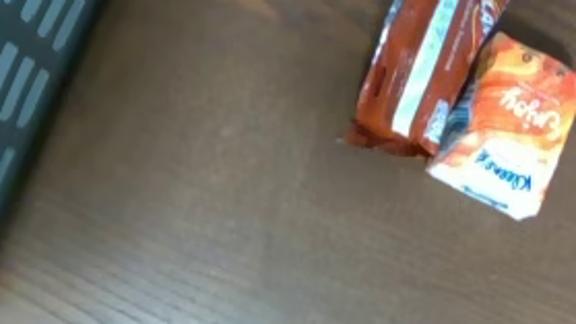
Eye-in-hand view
### What is the distance between the camera and point (436, 300)? No need to be exact. Say it as you would aloud.
thirteen inches

### depth of point (304, 118)
No need to be exact. Say it as you would aloud.
thirteen inches

### What's the depth of point (133, 164) in this frame? No need to be exact. Say it as you would aloud.
thirteen inches

### Find the real distance, not the image one, between point (527, 1) and point (162, 236). No need to be exact. Say it as you would aloud.
nine inches

